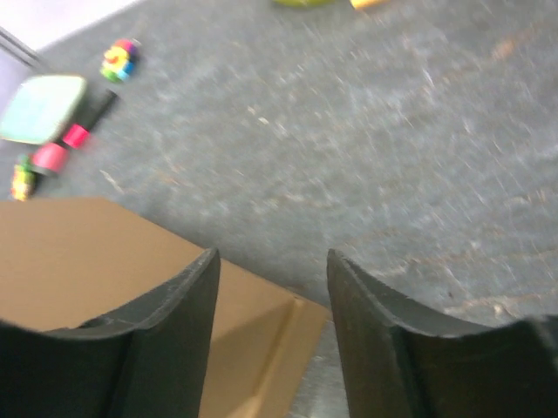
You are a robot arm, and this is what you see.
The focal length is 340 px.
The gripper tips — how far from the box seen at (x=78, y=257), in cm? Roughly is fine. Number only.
15
